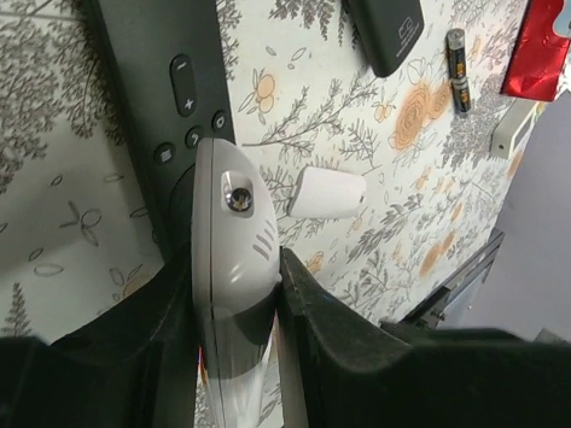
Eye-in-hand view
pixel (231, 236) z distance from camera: 4.1 in
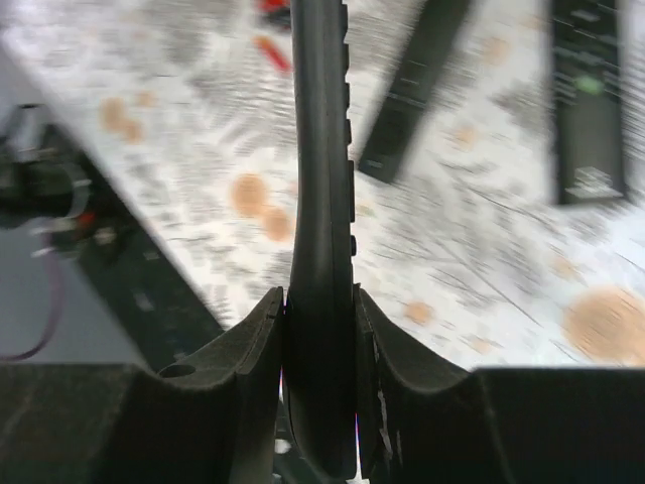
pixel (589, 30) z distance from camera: 9.0 in
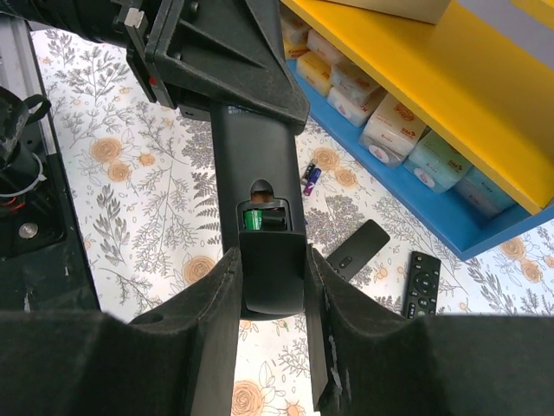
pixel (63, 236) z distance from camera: 15.7 in
